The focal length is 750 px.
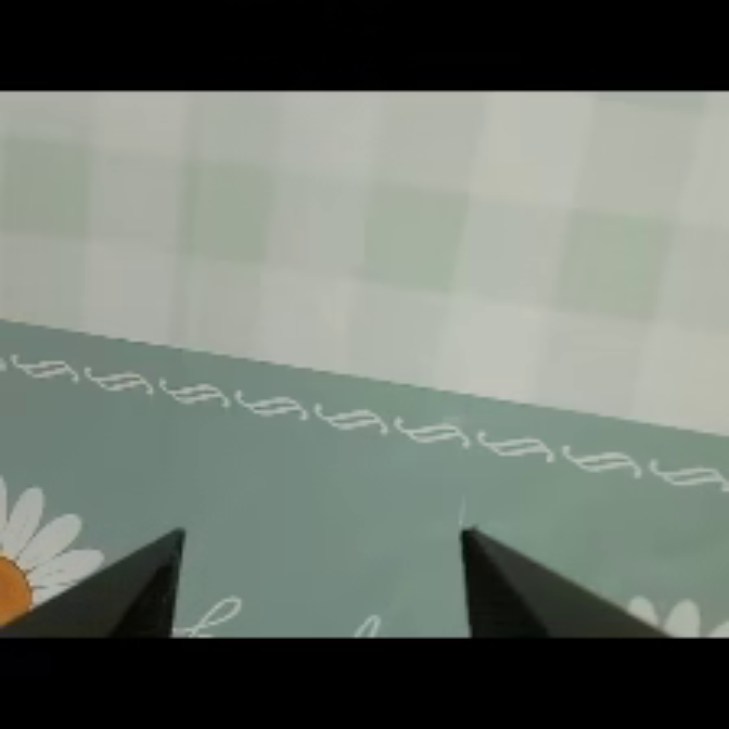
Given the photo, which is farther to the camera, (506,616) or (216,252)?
(216,252)

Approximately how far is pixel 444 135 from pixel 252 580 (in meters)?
0.21

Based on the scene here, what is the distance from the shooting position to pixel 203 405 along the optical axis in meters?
0.33

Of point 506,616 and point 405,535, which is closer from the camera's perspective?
point 506,616

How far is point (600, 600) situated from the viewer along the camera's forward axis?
14.9 cm

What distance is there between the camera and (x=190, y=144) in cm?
30.4

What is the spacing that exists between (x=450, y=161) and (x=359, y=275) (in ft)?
0.18

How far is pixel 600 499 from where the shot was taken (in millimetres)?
314

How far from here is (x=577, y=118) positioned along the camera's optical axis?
0.28 meters

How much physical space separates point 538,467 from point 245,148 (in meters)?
0.18

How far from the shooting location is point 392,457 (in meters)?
0.32

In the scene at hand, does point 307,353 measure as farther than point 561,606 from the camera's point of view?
Yes

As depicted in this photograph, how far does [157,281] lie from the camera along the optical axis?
32.0cm

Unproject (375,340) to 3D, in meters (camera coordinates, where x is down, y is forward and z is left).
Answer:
(-0.027, 0.312, -0.025)

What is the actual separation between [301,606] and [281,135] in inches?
8.22

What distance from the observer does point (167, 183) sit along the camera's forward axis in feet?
1.02

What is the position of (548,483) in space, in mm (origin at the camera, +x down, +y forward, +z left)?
(33, 316, -98)

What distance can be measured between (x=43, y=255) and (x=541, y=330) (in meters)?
0.21

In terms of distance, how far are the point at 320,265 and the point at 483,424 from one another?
0.10 metres

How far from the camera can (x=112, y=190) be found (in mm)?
315

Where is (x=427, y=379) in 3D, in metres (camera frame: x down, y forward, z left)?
(-0.011, 0.313, -0.047)
